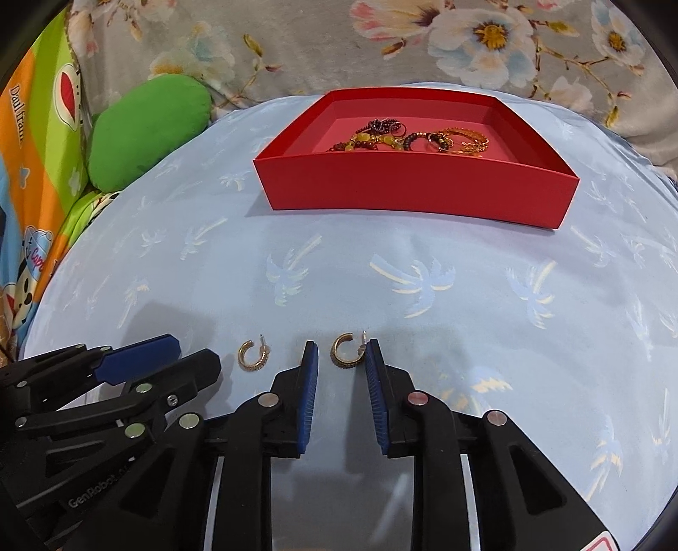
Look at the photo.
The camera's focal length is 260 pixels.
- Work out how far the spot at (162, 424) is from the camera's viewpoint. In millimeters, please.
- about 68mm
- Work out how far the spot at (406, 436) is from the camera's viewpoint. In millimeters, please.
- about 64mm
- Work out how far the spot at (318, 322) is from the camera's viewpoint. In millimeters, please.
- about 142mm
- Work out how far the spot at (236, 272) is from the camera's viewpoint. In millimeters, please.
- about 173mm
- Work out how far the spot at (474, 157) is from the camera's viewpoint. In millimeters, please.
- about 131mm
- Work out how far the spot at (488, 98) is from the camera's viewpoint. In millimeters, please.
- about 248mm
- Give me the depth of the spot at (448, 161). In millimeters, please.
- about 139mm
